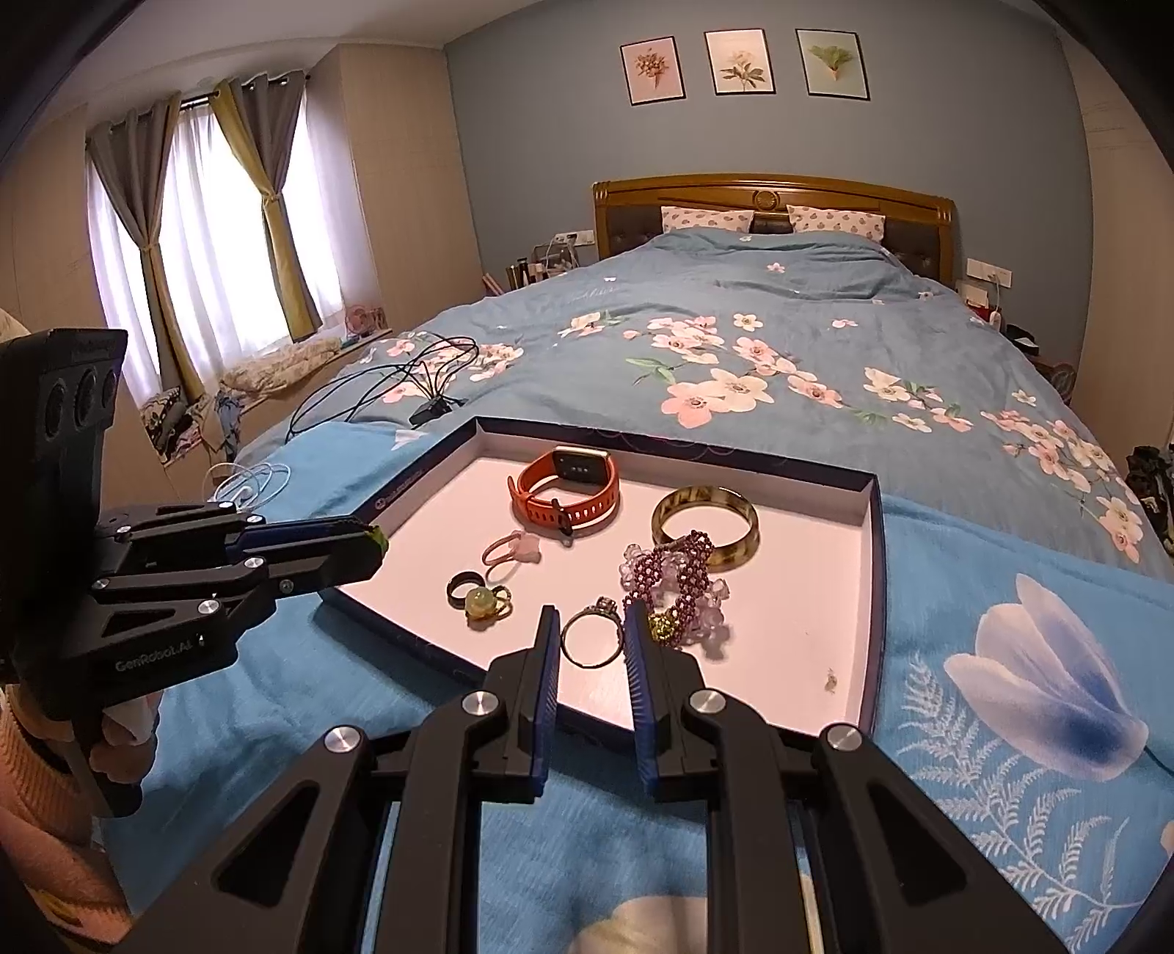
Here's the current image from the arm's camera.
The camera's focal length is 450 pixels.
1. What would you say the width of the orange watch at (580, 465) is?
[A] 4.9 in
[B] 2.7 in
B
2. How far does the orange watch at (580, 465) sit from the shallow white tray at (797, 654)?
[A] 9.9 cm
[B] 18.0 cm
B
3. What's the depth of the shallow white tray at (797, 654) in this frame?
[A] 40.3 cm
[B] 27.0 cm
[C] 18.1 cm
C
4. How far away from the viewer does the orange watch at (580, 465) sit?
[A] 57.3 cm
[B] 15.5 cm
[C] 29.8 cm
C
